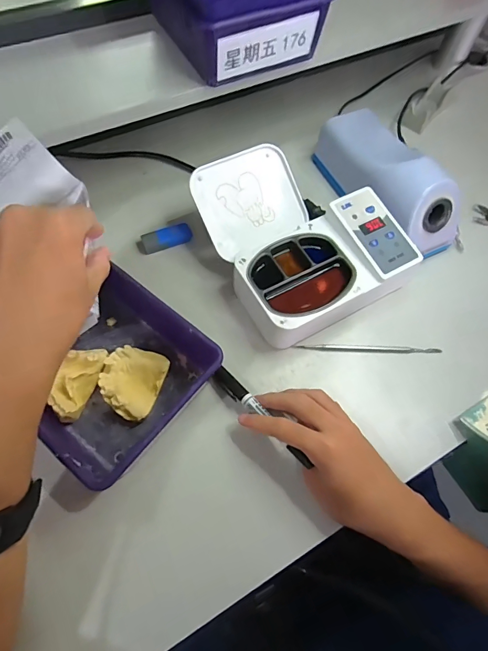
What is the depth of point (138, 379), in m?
0.362
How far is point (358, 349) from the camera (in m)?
0.418
